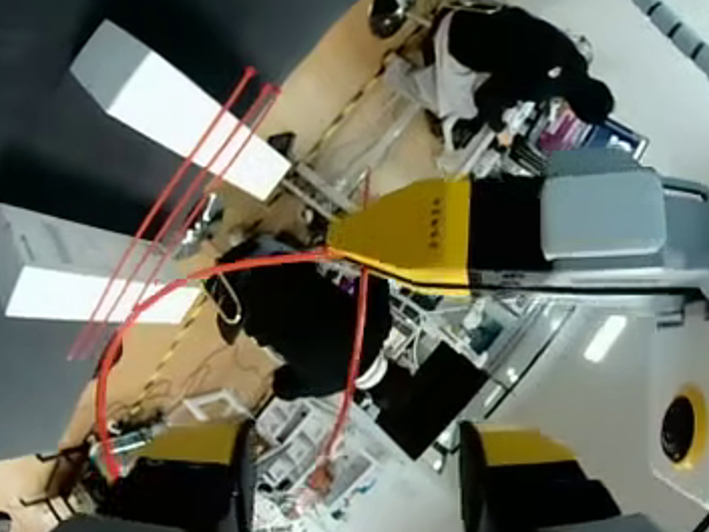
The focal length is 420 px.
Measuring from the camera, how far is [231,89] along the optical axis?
505mm

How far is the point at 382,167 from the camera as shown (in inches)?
124.66

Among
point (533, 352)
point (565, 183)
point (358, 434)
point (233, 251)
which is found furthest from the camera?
point (533, 352)

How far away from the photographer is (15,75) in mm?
260

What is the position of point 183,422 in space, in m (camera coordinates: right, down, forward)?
(-1.438, 1.340, 3.214)

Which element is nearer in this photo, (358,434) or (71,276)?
(71,276)

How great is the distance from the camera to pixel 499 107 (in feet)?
5.830

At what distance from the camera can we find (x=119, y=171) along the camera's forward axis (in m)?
0.443

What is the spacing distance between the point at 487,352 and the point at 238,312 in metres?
5.137

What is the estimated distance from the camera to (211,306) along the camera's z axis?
2.460 m

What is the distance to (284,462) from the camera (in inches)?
177.80

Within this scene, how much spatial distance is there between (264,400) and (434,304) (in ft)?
8.324

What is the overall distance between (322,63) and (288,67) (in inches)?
54.77

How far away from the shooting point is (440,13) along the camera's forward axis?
1605 millimetres

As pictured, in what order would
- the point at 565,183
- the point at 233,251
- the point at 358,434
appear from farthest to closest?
the point at 358,434 > the point at 233,251 > the point at 565,183

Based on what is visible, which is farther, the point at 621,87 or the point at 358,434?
the point at 358,434

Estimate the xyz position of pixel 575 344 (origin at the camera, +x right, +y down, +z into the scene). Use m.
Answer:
(2.809, 1.035, 4.834)

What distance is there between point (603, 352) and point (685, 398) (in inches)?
181.96

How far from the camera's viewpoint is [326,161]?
240.4cm

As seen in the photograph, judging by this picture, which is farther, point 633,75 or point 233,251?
point 633,75

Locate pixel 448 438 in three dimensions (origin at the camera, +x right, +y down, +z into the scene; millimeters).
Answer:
(1356, 2521, 5698)

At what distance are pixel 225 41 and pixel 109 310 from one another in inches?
13.53

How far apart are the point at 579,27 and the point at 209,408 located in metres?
4.227
